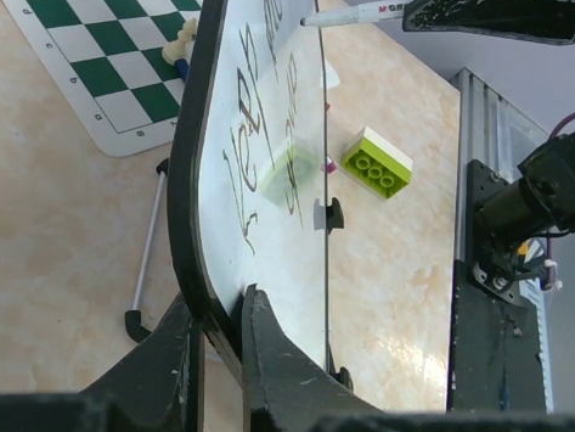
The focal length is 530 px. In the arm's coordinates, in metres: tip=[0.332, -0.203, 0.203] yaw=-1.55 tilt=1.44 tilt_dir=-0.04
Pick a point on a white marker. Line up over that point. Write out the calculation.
White marker: pixel (385, 10)
Where the gripper would land: (221, 304)
Error right in the picture ~ 0.090 m
Error up in the picture ~ 0.178 m
Picture right, in the arm's axes = (cos(yaw), sin(yaw)) = (cos(-1.55), sin(-1.55)) = (0.021, -1.000)
Picture up, in the arm's axes = (-sin(yaw), cos(yaw)) = (1.000, 0.021)
Move = error right * picture right + error up * picture up = 0.090 * (0.021, -1.000) + 0.178 * (1.000, 0.021) = (0.180, -0.086) m
Goal = tip + move = (0.332, -0.203) + (0.180, -0.086) = (0.512, -0.289) m
Length of the move = sqrt(0.180**2 + (-0.086)**2) = 0.199 m
Lined up before moving (within 0.02 m)? 0.199 >= 0.02, so no
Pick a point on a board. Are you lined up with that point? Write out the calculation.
Board: pixel (100, 32)
Where the gripper would land: (221, 304)
Error right in the picture ~ -0.029 m
Error up in the picture ~ 0.332 m
Picture right, in the arm's axes = (cos(yaw), sin(yaw)) = (cos(-1.55), sin(-1.55)) = (0.021, -1.000)
Picture up, in the arm's axes = (-sin(yaw), cos(yaw)) = (1.000, 0.021)
Move = error right * picture right + error up * picture up = -0.029 * (0.021, -1.000) + 0.332 * (1.000, 0.021) = (0.331, 0.036) m
Goal = tip + move = (0.332, -0.203) + (0.331, 0.036) = (0.663, -0.167) m
Length of the move = sqrt(0.331**2 + 0.036**2) = 0.333 m
Lined up (within 0.02 m)? 0.333 >= 0.02, so no
